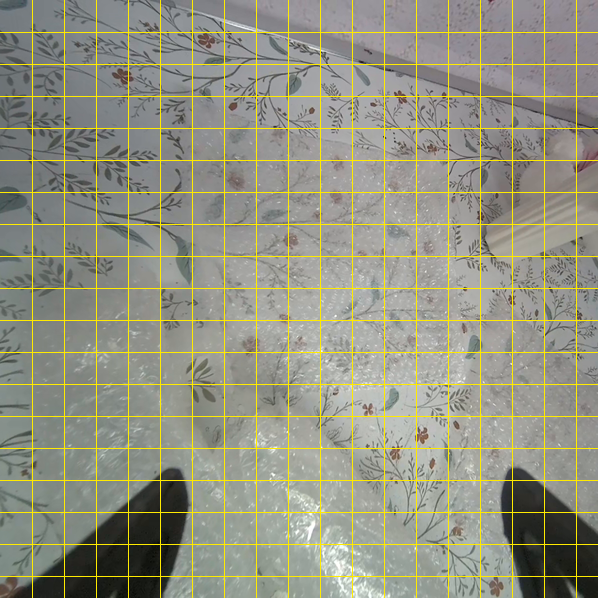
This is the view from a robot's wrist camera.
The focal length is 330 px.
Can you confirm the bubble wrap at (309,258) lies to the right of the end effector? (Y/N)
N
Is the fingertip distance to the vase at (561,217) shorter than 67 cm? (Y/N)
Y
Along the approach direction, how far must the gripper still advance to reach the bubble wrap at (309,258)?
24.9 cm
